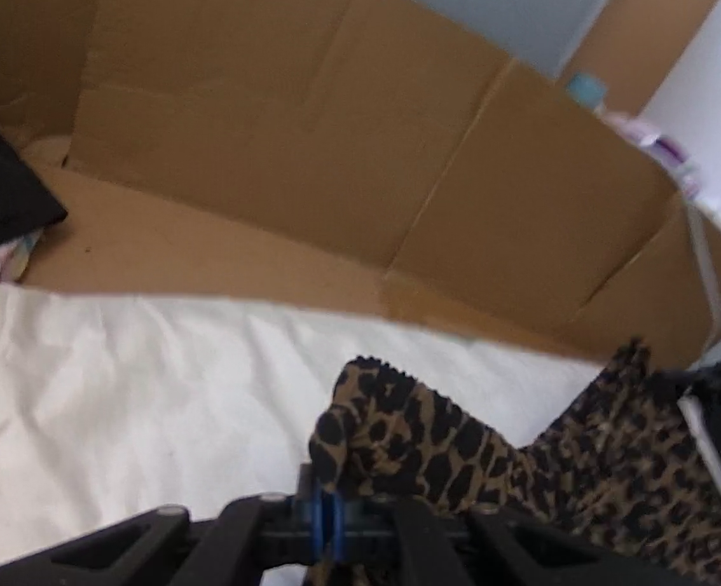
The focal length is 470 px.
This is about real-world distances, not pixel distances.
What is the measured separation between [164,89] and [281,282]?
0.18m

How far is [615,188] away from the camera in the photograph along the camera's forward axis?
0.36 meters

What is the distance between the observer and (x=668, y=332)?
43.9cm

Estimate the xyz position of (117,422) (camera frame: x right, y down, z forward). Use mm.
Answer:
(-115, 59, 199)

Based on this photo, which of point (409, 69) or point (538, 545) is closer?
point (538, 545)

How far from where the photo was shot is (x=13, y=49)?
0.893 feet

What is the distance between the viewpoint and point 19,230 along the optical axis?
0.25 meters

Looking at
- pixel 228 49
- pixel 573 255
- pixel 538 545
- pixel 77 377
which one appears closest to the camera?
pixel 538 545

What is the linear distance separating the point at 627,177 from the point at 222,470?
1.236ft

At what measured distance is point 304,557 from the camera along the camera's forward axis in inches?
3.56

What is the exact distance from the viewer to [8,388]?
172 mm

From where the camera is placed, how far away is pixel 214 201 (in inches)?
15.20

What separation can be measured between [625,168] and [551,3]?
0.489 ft

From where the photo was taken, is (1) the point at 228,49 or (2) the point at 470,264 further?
(2) the point at 470,264

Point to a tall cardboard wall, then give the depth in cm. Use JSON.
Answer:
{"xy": [261, 105], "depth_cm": 34.0}

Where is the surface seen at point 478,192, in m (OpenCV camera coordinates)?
(0.096, -0.083, 0.378)

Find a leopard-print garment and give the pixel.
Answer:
[460, 449]

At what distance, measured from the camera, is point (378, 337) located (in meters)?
0.33

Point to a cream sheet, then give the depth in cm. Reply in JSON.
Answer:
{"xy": [70, 398], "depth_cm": 19.3}

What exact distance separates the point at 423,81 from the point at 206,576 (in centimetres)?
34.0
